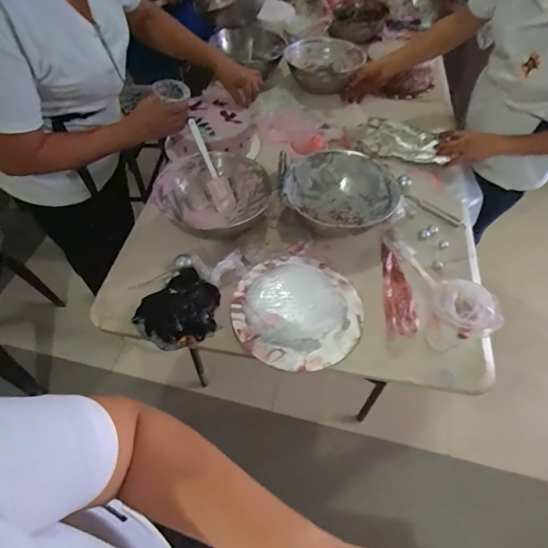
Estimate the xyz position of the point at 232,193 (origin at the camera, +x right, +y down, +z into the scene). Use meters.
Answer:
(-0.096, -0.188, 0.928)

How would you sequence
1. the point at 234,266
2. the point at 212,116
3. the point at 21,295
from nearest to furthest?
1. the point at 234,266
2. the point at 212,116
3. the point at 21,295

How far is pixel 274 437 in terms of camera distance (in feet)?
4.551

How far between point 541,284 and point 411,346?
3.988 ft

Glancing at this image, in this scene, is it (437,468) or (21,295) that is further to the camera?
(21,295)

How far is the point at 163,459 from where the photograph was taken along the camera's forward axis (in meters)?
0.353

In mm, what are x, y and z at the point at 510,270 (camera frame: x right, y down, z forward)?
(931, -15, 1566)

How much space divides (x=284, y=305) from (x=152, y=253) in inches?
11.94

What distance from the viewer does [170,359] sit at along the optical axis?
4.745 ft

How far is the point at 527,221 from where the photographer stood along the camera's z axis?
1.753m

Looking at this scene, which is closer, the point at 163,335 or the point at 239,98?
the point at 163,335

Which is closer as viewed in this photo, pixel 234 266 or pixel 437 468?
pixel 234 266

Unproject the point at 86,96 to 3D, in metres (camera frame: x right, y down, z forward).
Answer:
(-0.363, -0.345, 0.772)

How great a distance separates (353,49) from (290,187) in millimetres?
717

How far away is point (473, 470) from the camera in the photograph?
1300 millimetres

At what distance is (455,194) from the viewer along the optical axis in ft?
3.081

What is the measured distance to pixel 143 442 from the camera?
358 millimetres

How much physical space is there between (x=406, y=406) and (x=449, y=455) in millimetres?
203

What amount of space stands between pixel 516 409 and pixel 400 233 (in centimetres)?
90.8

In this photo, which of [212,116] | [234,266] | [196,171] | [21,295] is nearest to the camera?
[234,266]

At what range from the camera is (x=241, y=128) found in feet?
3.274

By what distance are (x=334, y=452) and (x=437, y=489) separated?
0.345 metres

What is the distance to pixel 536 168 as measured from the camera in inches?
38.66
